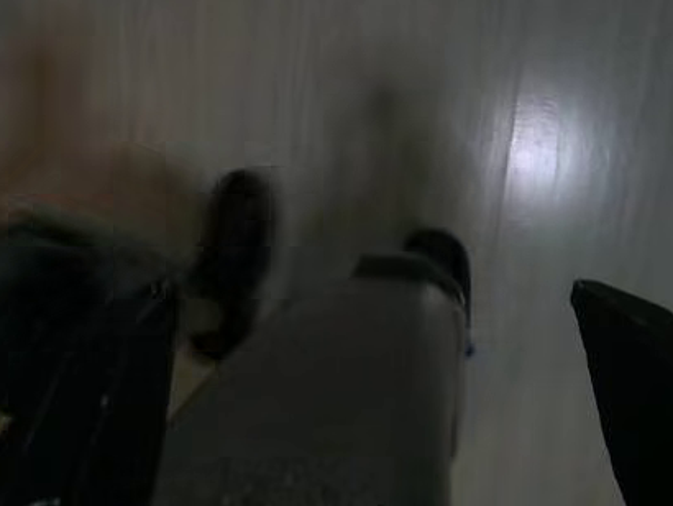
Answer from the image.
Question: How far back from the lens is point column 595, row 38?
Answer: 53.2 cm

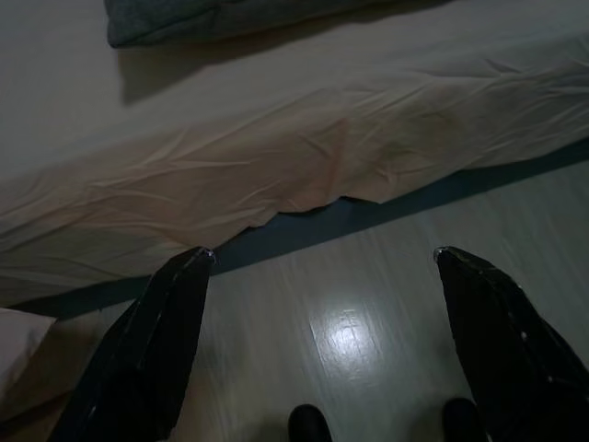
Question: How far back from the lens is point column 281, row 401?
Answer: 65.0 cm

